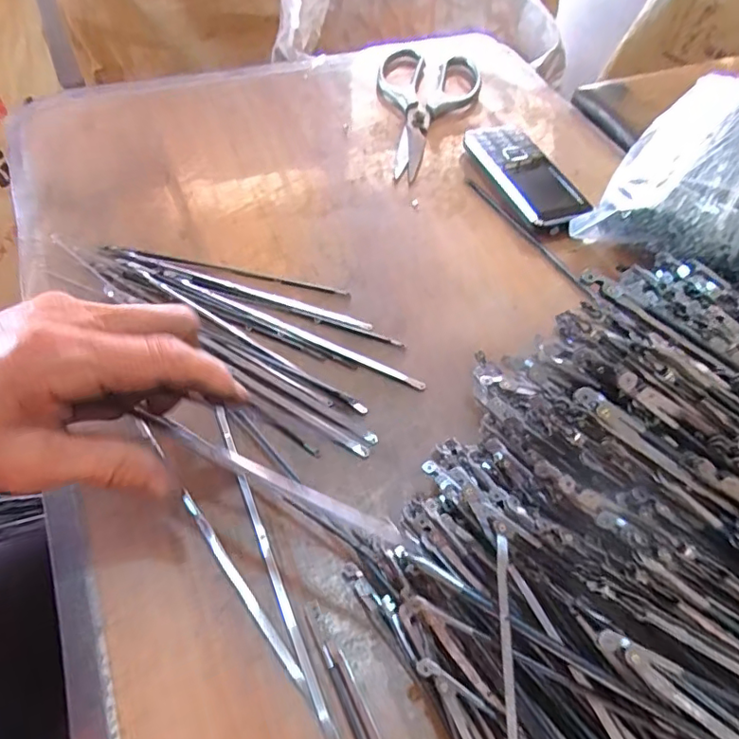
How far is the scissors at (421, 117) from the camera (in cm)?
49.8
